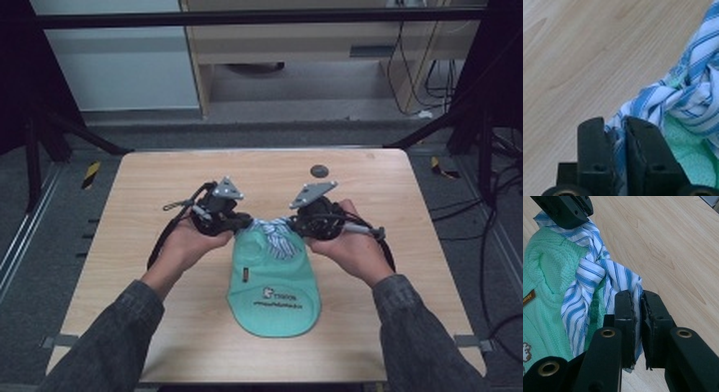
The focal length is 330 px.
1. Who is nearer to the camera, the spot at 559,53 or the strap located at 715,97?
The strap located at 715,97
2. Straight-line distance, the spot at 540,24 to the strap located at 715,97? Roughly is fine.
220 mm
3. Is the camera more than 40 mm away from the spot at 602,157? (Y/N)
Y
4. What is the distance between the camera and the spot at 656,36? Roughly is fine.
289 mm
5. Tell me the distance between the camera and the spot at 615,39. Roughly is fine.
284 mm
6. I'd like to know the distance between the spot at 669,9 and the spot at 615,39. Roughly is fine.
60 mm
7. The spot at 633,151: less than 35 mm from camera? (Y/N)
N
